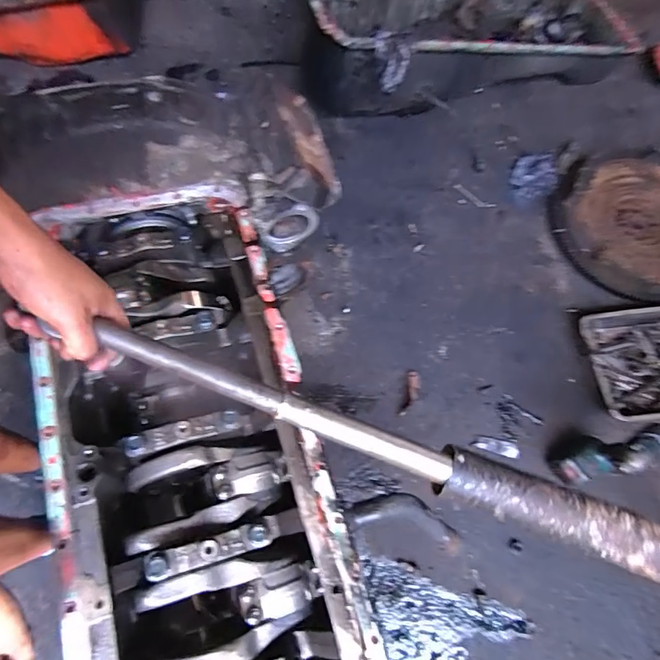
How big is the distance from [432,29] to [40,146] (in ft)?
4.87

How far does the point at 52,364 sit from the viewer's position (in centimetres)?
60.6

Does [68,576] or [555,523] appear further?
[68,576]

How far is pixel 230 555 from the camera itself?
1.833 feet

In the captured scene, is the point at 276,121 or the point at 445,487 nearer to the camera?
the point at 445,487

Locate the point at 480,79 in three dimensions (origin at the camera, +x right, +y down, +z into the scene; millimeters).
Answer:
(488, -824, 1558)

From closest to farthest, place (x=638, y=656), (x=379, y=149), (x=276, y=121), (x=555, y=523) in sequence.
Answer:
(x=555, y=523)
(x=276, y=121)
(x=638, y=656)
(x=379, y=149)

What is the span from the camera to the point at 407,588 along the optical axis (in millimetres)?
1047

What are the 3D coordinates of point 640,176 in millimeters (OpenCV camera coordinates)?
(957, -474, 1504)

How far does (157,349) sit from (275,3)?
77.43 inches

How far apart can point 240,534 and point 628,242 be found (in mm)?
1432

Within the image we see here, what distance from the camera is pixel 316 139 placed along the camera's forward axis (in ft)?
2.47

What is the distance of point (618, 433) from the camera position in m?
1.19

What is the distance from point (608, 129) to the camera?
5.717 feet

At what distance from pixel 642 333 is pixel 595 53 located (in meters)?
0.92

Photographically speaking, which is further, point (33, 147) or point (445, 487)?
point (33, 147)

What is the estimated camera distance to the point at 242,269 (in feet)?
2.39

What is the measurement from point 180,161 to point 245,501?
1.776 feet

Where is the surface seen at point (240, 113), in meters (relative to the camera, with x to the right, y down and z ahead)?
(-0.150, -0.354, 0.738)

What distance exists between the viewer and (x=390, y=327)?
1.30 metres

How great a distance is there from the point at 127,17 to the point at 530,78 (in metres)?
1.44

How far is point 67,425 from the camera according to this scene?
0.58 m

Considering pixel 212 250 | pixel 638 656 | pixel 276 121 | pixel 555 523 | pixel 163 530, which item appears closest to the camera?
pixel 555 523
